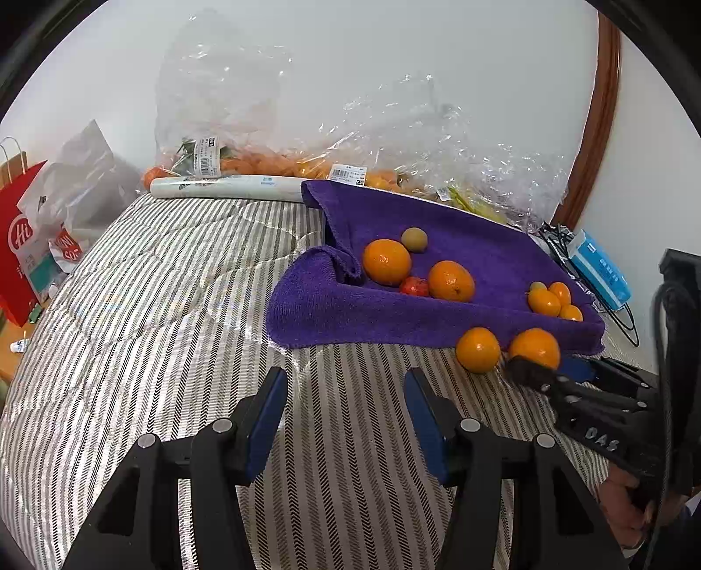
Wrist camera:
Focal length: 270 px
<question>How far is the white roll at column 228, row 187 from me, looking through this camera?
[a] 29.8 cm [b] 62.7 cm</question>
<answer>a</answer>
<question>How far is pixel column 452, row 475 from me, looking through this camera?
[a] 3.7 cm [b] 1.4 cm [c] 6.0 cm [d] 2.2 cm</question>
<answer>c</answer>
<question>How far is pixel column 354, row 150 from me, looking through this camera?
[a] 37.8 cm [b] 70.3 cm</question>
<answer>a</answer>
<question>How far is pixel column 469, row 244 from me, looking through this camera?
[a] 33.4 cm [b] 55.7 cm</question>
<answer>a</answer>
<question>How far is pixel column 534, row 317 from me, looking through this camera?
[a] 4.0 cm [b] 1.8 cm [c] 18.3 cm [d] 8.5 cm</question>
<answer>c</answer>
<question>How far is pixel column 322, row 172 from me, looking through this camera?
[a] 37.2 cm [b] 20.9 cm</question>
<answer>a</answer>
